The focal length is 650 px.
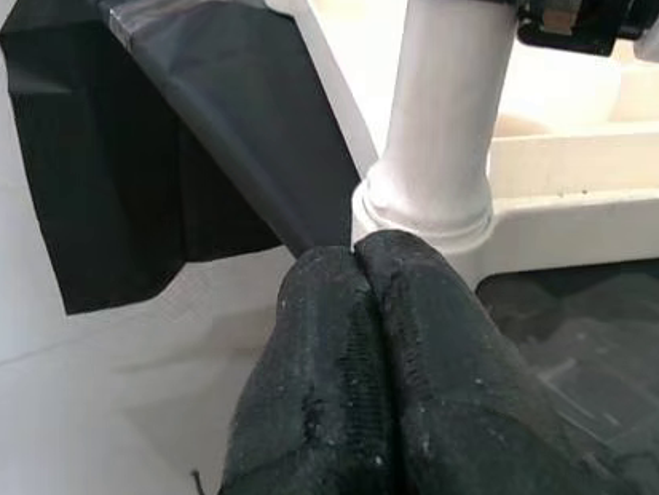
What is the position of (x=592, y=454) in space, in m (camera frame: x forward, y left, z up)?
(0.224, -0.089, -0.069)

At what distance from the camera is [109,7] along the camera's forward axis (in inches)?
20.49

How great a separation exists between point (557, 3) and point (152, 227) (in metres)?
0.749

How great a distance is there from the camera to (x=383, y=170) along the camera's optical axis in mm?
251

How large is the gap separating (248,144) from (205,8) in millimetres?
195

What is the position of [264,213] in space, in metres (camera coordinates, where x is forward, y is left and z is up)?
(0.336, 0.033, 0.018)

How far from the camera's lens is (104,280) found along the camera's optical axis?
87.6 centimetres

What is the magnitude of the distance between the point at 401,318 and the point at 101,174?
0.763m

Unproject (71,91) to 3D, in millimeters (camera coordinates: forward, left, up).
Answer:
(711, 290, 175)

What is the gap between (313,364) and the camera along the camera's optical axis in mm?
67

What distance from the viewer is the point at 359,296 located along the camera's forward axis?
0.078 m

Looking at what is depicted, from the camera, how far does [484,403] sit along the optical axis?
0.062 metres

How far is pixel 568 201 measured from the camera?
0.883 feet

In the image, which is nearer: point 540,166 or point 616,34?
point 616,34

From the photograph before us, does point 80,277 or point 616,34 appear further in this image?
point 80,277

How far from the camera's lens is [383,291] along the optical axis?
79mm

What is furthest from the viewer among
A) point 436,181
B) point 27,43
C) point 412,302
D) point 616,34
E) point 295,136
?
point 27,43

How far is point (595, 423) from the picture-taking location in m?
0.233

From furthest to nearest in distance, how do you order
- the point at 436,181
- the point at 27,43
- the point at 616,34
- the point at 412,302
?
the point at 27,43, the point at 436,181, the point at 616,34, the point at 412,302

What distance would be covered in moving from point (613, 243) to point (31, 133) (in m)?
0.666

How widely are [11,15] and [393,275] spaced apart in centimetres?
73.9

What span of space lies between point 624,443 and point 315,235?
0.502 feet
